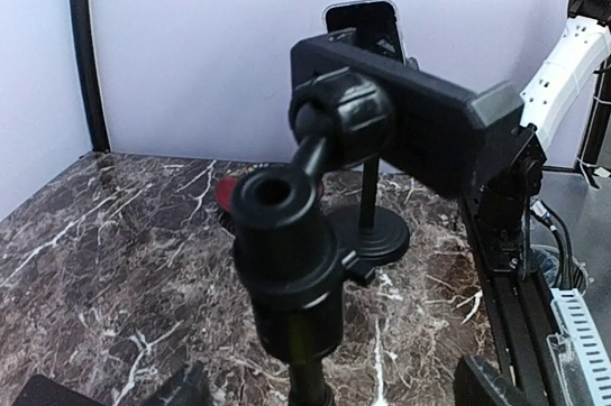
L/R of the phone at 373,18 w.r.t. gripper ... right
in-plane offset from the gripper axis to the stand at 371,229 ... right by 5.1 cm, down by 16.1 cm
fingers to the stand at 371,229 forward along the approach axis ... 34.1 cm
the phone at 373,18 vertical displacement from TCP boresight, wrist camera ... up by 8.6 cm
